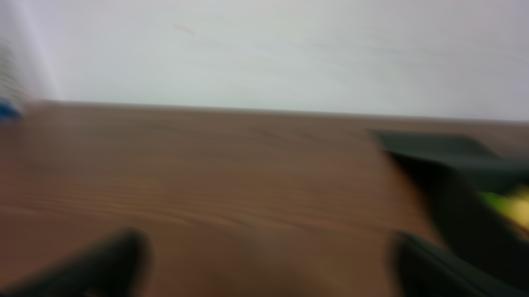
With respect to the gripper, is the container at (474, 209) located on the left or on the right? right
